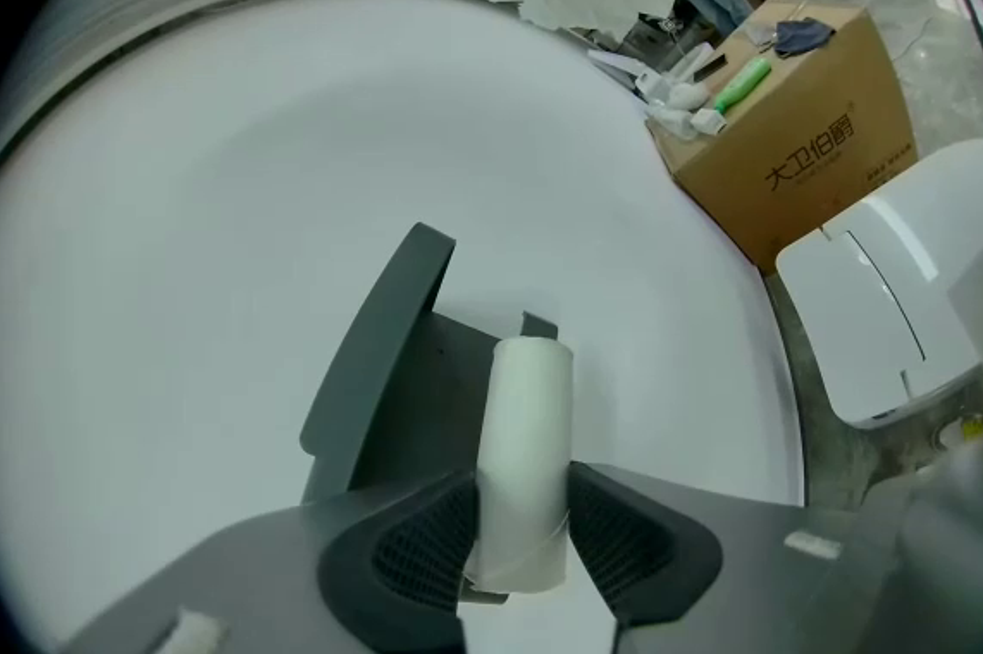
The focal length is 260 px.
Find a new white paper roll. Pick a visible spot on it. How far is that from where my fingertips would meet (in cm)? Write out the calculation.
Where the fingertips would meet: at (541, 459), depth ≈ 11.0 cm
New white paper roll: at (529, 407), depth ≈ 10.1 cm
Ahead = object depth - fingertip depth = 10.1 - 11.0 = -0.9 cm
Right of the fingertips ≈ -0.6 cm
Down from the fingertips ≈ -2.7 cm
Distance = √(ahead² + right² + down²) = √((-0.9)² + (-0.6)² + (-2.7)²) = 2.9 cm
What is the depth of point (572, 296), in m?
0.269
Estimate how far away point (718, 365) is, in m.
0.382
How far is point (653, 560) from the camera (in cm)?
4.8
